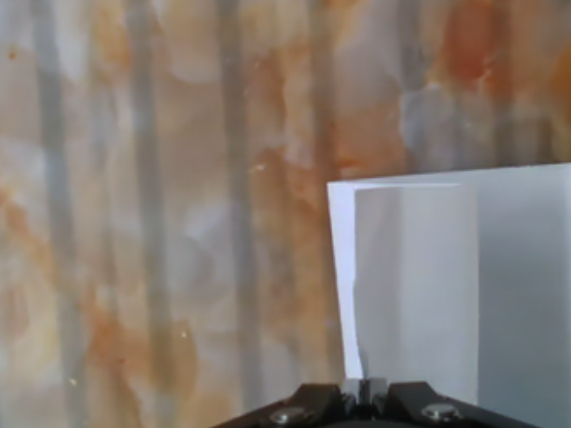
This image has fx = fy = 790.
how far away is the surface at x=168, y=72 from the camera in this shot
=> 35.4 cm
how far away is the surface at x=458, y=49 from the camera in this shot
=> 33.9 cm
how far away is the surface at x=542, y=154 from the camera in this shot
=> 34.1 cm
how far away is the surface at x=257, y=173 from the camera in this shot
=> 35.5 cm
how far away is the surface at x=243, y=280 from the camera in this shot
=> 36.2 cm
